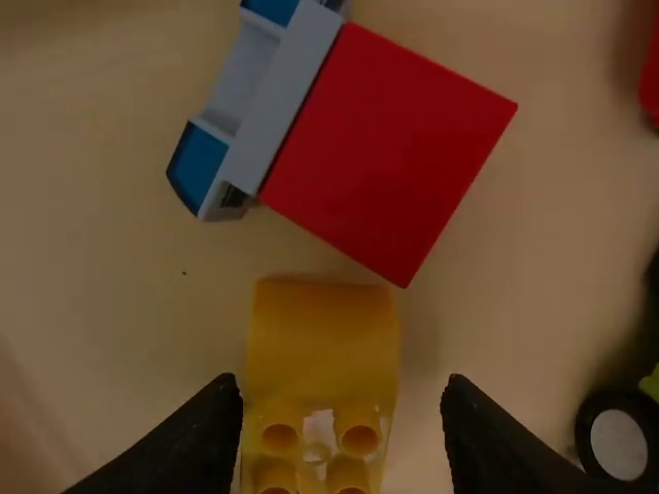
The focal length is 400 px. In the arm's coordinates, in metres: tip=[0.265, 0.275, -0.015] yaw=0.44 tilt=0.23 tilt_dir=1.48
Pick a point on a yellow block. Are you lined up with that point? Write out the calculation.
Yellow block: at (324, 341)
Where the gripper would land: (340, 396)
Offset right in the picture: about -0.004 m
Offset up in the picture: about 0.018 m
Picture right, in the arm's axes = (cos(yaw), sin(yaw)) = (cos(0.44), sin(0.44)) = (0.905, 0.426)
Picture up, in the arm's axes = (-sin(yaw), cos(yaw)) = (-0.426, 0.905)
Move = offset right * picture right + offset up * picture up = -0.004 * (0.905, 0.426) + 0.018 * (-0.426, 0.905) = (-0.011, 0.015) m
New position = tip + move = (0.265, 0.275) + (-0.011, 0.015) = (0.254, 0.290) m
Length of the move = sqrt((-0.011)^2 + 0.015^2) = 0.019 m
Lined up (within 0.02 m)? 0.019 < 0.02, so yes
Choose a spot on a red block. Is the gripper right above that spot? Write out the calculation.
Red block: at (391, 144)
Where the gripper would land: (340, 396)
Offset right in the picture: about 0.006 m
Offset up in the picture: about 0.058 m
Picture right, in the arm's axes = (cos(yaw), sin(yaw)) = (cos(0.44), sin(0.44)) = (0.905, 0.426)
Picture up, in the arm's axes = (-sin(yaw), cos(yaw)) = (-0.426, 0.905)
Move = offset right * picture right + offset up * picture up = 0.006 * (0.905, 0.426) + 0.058 * (-0.426, 0.905) = (-0.019, 0.055) m
New position = tip + move = (0.265, 0.275) + (-0.019, 0.055) = (0.246, 0.330) m
Length of the move = sqrt((-0.019)^2 + 0.055^2) = 0.058 m
Lined up (within 0.02 m)? 0.058 >= 0.02, so no
